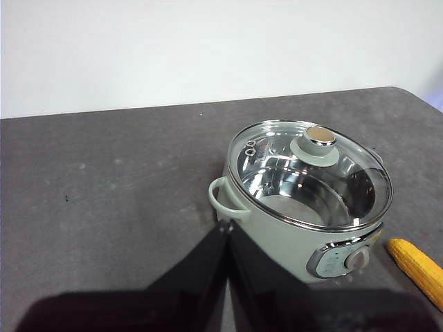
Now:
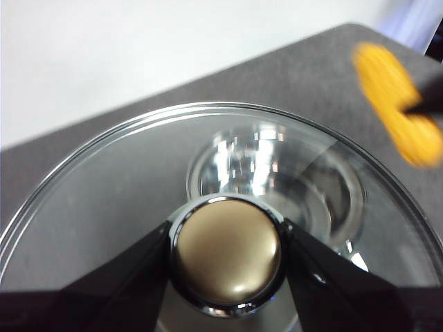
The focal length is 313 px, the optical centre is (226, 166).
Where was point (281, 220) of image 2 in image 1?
moved
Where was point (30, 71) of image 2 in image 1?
[117, 50]
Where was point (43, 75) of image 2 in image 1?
[126, 57]
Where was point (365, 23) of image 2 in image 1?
[409, 91]
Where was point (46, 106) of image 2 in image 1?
[119, 84]
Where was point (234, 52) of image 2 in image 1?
[286, 84]
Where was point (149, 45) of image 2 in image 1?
[216, 57]
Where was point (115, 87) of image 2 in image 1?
[178, 85]
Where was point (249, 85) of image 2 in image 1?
[293, 113]
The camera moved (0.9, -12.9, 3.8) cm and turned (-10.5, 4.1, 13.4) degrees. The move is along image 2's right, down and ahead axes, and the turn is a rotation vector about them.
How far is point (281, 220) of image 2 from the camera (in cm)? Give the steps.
Match in image 1: it moved, so can't triangulate
Depth by eye ≈ 12.1 cm
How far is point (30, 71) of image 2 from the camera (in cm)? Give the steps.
Match in image 1: (117, 50)
Lens distortion: small
Without the rotation = (117, 50) rotated by (10.5, -4.1, -13.4) degrees = (46, 10)
Disparity in y = 10 − 71 = -61 px
Pixels from centre = 10 − 166 = -156 px
Depth = (focal length × move down − pixels from centre × move ahead) / disparity = (313 × (-12.9) − (-156) × 3.8) / (-61) = (-4037.7 − (-592.8)) / (-61) = -3444.9 / (-61) = 56.5 cm
